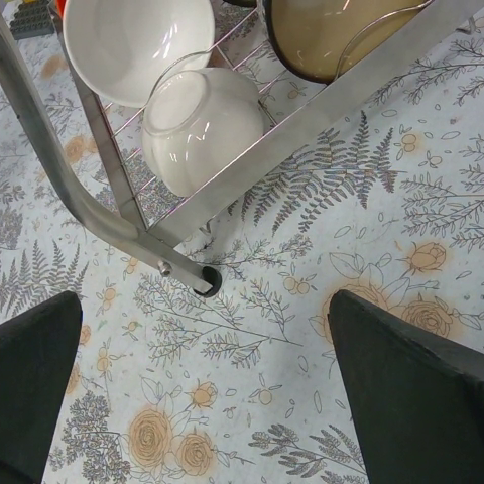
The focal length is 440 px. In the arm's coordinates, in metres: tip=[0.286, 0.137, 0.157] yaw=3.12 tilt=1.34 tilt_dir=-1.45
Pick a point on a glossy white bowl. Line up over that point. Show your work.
Glossy white bowl: pixel (204, 125)
Going straight down, the gripper lands at: (339, 363)
Offset right in the image ≈ -0.041 m
Offset up in the image ≈ 0.140 m
Image right, in the arm's axes = (cos(yaw), sin(yaw)) = (cos(3.12), sin(3.12)) = (-1.000, 0.022)
Image up, in the arm's axes = (-sin(yaw), cos(yaw)) = (-0.022, -1.000)
Move = offset right × image right + offset up × image up = -0.041 × (-1.000, 0.022) + 0.140 × (-0.022, -1.000) = (0.038, -0.141) m
Target = tip + move = (0.286, 0.137) + (0.038, -0.141) = (0.324, -0.004) m
Length of the move = √(0.038² + (-0.141)²) = 0.146 m
Lined up to begin with (within 0.02 m)? 0.146 ≥ 0.02, so no
